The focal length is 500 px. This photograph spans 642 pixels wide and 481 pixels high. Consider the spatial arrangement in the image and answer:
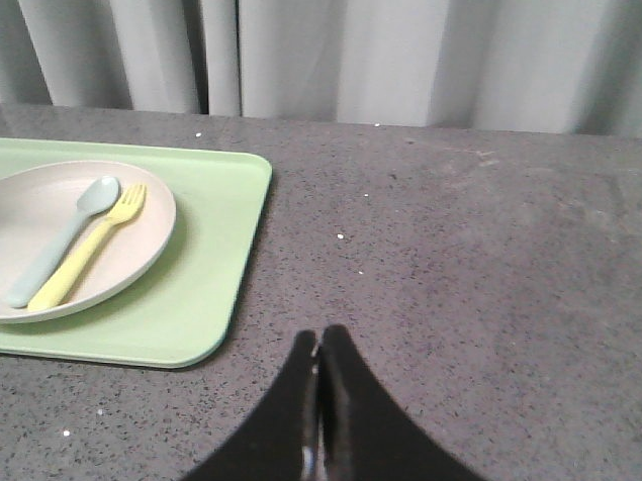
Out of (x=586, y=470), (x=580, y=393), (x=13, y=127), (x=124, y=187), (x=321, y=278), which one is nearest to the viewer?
(x=586, y=470)

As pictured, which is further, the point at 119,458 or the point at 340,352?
the point at 119,458

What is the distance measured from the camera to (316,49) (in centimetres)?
58.4

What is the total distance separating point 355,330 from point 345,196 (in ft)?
0.55

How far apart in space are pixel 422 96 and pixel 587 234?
0.25 m

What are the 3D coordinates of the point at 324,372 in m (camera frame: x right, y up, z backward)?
(0.001, -0.024, -0.092)

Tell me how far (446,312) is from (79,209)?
0.34m

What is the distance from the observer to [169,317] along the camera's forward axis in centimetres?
37.7

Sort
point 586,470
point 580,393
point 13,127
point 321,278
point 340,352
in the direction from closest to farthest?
point 340,352, point 586,470, point 580,393, point 321,278, point 13,127

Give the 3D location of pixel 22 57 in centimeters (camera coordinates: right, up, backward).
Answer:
(-38.5, 23.7, -64.1)

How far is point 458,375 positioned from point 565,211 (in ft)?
0.76

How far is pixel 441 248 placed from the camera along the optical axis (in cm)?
44.4

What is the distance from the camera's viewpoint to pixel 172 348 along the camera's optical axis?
0.35 m

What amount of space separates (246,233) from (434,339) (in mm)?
188

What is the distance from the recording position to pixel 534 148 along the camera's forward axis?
0.57 m

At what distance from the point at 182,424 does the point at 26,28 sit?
1.847 ft

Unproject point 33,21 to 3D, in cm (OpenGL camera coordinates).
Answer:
(-33.2, 25.3, -57.4)

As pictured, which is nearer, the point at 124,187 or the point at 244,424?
the point at 244,424

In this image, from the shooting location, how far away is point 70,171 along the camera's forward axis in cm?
48.8

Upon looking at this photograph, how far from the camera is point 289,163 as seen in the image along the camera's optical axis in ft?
1.78

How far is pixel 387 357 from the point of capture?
1.170 ft

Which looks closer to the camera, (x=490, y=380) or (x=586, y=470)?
(x=586, y=470)

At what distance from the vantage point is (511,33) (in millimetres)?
549
